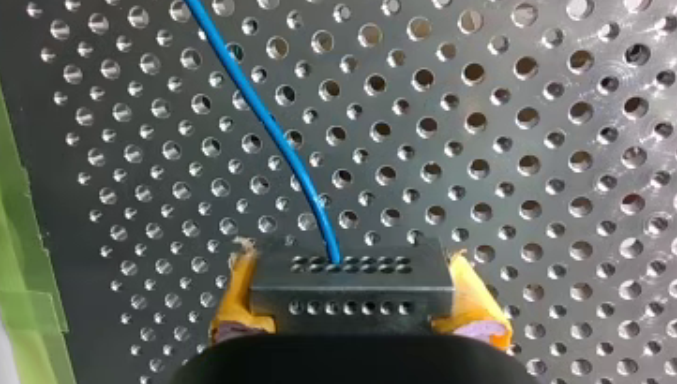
Can you see whether the perforated table seen at column 542, row 148 or pixel column 184, row 298 is farther from the camera? pixel column 184, row 298
the camera and pixel column 541, row 150 less than 0.44 m apart? yep
Of pixel column 576, row 375 and pixel column 595, row 94, which lies nearer to the camera? pixel column 595, row 94
